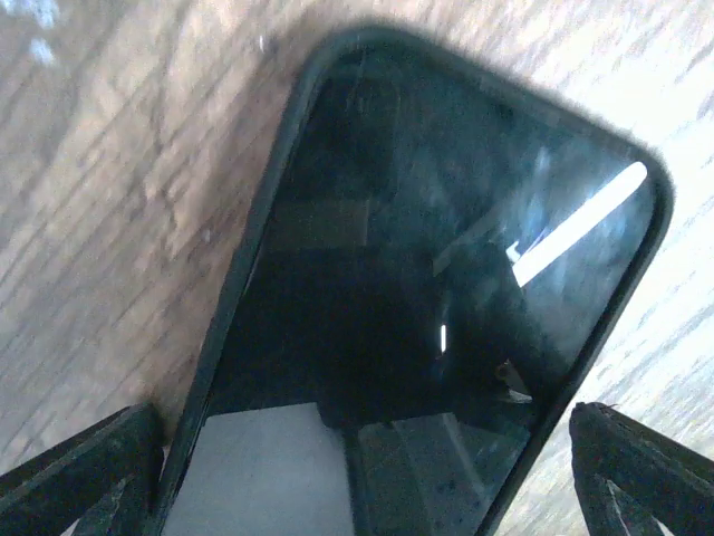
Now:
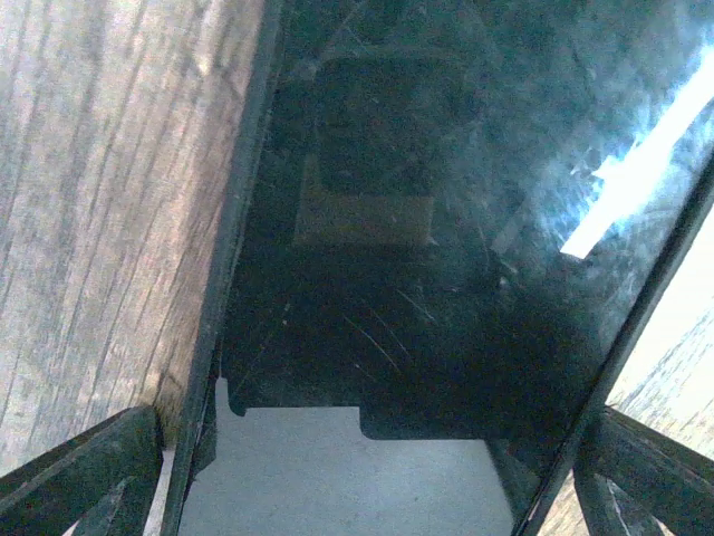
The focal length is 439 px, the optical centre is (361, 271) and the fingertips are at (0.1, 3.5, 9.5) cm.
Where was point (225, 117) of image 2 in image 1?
[157, 236]
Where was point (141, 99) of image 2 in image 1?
[81, 202]
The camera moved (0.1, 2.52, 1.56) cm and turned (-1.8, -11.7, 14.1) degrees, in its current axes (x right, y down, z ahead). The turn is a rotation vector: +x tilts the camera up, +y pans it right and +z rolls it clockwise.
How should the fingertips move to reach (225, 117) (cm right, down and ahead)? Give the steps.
Same point in image 1: (157, 236)
Lens distortion: small
With the camera's turn undone = (157, 236) rotated by (1.8, 11.7, -14.1) degrees = (253, 262)
Shift in y = 262 - 117 = 145 px
Pixels from centre = 262 - 271 = -9 px
Depth = (focal length · move down - pixels from centre · move ahead) / shift = (439 · 2.52 - (-9) · 1.56) / 145 = (1106.28 - (-14.04)) / 145 = 1120.32 / 145 = 7.7 cm
Right of the camera = (x - centre x) · depth / focal length = (225 - 361) · 7.7 / 439 = -2.4 cm
Down from the camera = (y - centre y) · depth / focal length = (117 - 271) · 7.7 / 439 = -2.7 cm
From the fingertips = (right, down, depth) - fingertips = (-2.4, -2.7, 7.7) - (0.1, 3.5, 9.5) = (-2.5, -6.2, -1.8) cm
Would the fingertips close on that exact spot? no
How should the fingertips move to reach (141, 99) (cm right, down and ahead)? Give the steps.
Same point in image 1: (81, 202)
Lens distortion: small
With the camera's turn undone = (81, 202) rotated by (1.8, 11.7, -14.1) degrees = (184, 249)
Shift in y = 249 - 99 = 150 px
Pixels from centre = 249 - 271 = -22 px
Depth = (focal length · move down - pixels from centre · move ahead) / shift = (439 · 2.52 - (-22) · 1.56) / 150 = (1106.28 - (-34.32)) / 150 = 1140.6 / 150 = 7.6 cm
Right of the camera = (x - centre x) · depth / focal length = (141 - 361) · 7.6 / 439 = -3.8 cm
Down from the camera = (y - centre y) · depth / focal length = (99 - 271) · 7.6 / 439 = -3.0 cm
From the fingertips = (right, down, depth) - fingertips = (-3.8, -3.0, 7.6) - (0.1, 3.5, 9.5) = (-3.9, -6.5, -1.9) cm
Would the fingertips close on that exact spot? no
